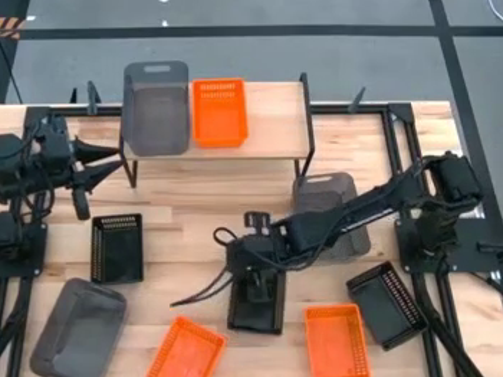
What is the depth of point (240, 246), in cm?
79.8
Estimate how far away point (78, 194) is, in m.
0.721
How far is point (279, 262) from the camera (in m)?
0.789
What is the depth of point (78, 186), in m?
0.728
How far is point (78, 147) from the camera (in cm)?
77.9
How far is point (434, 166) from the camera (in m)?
0.709
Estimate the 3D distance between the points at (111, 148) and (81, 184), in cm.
8.9
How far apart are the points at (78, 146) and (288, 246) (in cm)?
40.7
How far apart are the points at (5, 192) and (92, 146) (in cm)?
15.8
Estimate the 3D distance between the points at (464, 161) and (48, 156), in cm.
63.4
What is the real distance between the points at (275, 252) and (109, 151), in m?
0.337
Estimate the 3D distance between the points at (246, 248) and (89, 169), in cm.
29.4
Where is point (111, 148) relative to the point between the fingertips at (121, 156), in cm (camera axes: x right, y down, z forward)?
-1.7, -1.2, -0.5
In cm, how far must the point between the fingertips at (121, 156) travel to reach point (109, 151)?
2.1
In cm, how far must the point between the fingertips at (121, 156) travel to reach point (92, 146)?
5.1
